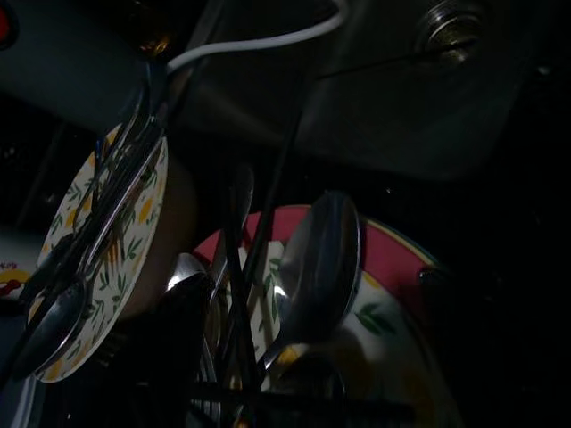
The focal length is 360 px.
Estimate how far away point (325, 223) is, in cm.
13.9
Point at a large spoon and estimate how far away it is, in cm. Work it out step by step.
Pixel: (318, 268)
Edge pixels: (301, 342), (341, 192)
Apparent span = √((341 - 301)² + (342 - 192)²) = 155 px
Actual span ≈ 6.1 cm
Depth = focal length × actual span / apparent span = 360 × 6.1 / 155 = 14.2 cm
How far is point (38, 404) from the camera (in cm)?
35.1
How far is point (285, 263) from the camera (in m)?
0.158
